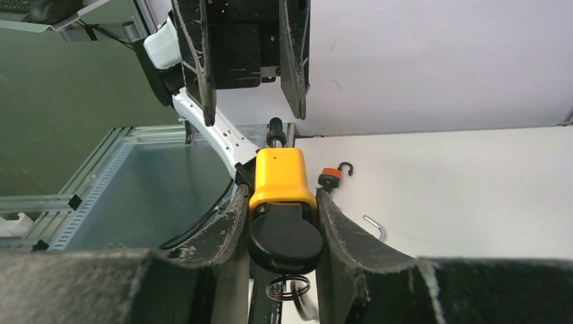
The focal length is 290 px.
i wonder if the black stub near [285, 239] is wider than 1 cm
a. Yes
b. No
a. Yes

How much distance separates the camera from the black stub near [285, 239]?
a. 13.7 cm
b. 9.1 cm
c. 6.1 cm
b. 9.1 cm

